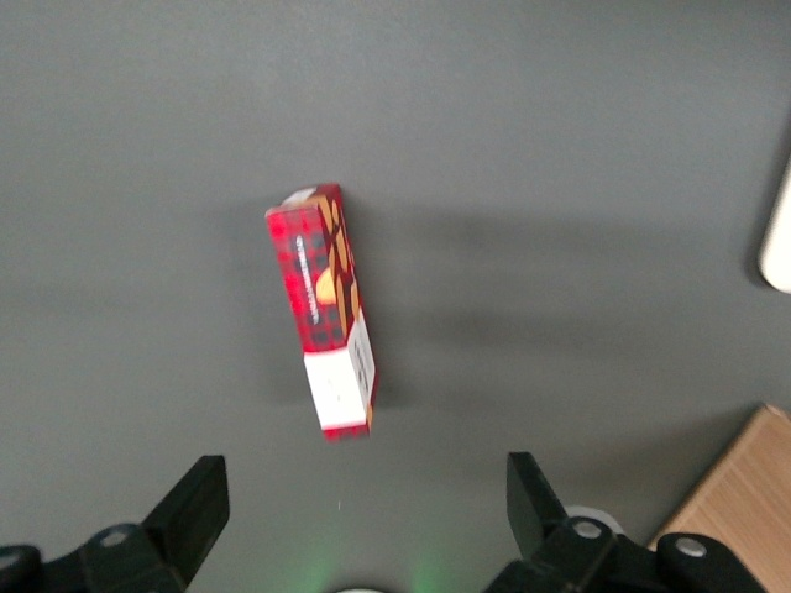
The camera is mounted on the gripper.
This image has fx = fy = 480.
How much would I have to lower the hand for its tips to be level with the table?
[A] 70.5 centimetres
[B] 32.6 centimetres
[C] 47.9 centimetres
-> B
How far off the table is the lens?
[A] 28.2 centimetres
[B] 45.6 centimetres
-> B
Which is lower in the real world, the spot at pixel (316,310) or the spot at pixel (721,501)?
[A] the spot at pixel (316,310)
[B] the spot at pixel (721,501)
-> B
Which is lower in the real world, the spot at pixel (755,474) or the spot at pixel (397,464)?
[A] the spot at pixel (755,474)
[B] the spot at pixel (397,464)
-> B
